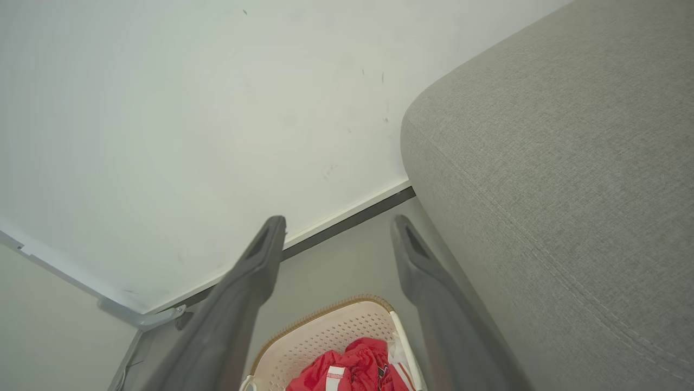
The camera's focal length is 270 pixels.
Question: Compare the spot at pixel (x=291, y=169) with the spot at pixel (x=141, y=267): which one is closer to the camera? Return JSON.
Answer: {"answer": "spot at pixel (x=291, y=169)"}

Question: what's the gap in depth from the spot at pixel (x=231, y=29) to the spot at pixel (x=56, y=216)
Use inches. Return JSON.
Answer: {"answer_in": 8.0}

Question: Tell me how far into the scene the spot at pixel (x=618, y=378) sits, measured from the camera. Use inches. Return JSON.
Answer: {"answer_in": 5.9}

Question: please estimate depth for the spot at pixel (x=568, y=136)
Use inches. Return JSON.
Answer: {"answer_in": 8.9}

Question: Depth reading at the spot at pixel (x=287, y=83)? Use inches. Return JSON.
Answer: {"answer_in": 23.0}

